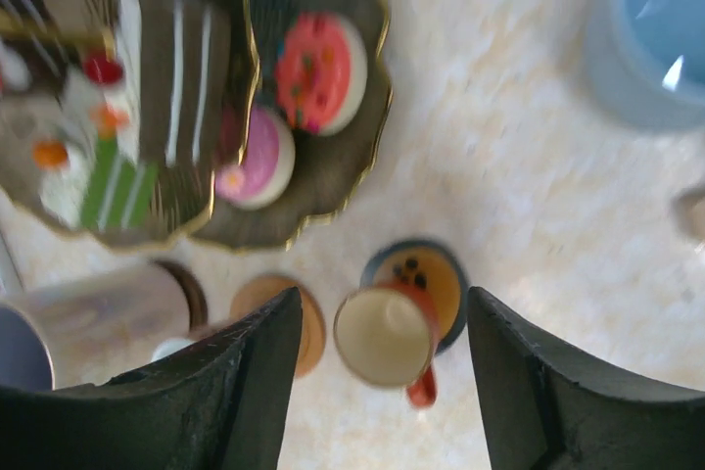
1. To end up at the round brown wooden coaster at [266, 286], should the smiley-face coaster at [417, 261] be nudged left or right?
Left
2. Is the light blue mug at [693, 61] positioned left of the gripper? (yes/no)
No
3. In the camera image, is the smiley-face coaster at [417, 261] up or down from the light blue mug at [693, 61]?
Down
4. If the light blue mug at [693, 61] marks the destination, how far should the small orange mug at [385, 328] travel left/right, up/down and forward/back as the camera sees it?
Right by 16.8cm; up by 15.0cm; back by 2.7cm
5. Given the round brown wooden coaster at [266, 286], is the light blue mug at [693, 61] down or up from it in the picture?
Up
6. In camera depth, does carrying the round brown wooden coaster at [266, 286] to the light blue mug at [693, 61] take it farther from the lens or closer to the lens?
Closer
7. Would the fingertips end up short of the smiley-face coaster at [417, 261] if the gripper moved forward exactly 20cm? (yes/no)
No
